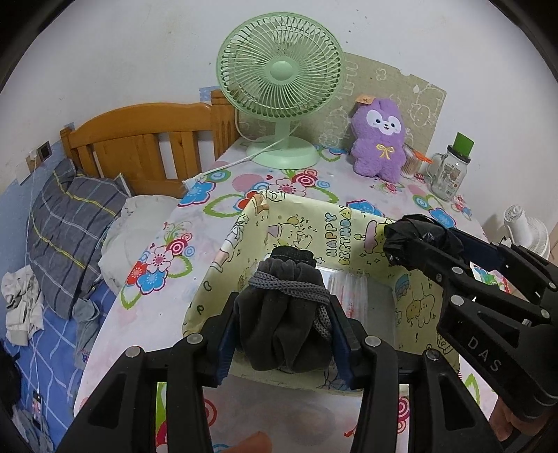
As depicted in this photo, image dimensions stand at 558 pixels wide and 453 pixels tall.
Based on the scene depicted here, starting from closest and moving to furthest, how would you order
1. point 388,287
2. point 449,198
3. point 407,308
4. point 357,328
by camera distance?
1. point 357,328
2. point 407,308
3. point 388,287
4. point 449,198

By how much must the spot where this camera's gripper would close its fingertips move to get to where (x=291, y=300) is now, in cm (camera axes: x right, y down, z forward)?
(0.5, -0.9, -3.7)

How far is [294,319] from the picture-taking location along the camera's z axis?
9.0 centimetres

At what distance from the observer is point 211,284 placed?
136mm

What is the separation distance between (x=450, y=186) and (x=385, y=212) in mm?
249

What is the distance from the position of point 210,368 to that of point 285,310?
1.68 inches

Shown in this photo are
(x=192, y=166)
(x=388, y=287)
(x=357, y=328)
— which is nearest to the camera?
(x=357, y=328)

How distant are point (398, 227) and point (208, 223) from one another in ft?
0.847

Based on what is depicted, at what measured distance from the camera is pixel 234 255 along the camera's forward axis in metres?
0.164

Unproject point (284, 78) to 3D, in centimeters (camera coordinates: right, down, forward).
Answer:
(0.5, -25.8, 26.3)

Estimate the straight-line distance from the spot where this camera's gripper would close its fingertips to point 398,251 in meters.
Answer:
0.093

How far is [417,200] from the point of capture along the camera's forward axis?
417 millimetres

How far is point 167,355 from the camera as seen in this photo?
6.6cm

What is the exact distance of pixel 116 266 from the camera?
339 millimetres

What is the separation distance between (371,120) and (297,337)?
49.9 centimetres

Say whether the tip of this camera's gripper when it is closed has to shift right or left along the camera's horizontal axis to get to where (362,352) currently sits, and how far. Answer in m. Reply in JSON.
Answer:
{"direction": "right", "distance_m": 0.031}

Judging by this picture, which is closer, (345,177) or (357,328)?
(357,328)

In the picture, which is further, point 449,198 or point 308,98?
point 449,198

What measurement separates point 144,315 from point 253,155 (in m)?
0.379

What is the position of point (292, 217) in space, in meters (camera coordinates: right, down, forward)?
(0.011, -0.026, 0.216)

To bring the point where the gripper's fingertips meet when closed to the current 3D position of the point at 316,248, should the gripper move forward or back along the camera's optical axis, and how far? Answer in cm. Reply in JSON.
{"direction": "forward", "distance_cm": 10.3}

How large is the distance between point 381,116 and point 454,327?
50.0 centimetres

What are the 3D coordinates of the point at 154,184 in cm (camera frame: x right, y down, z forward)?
(-49.5, -23.0, 70.8)

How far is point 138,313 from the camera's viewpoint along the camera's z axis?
0.201m

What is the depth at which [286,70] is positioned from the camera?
251mm

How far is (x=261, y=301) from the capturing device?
9.3cm

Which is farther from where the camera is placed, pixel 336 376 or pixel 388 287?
pixel 388 287
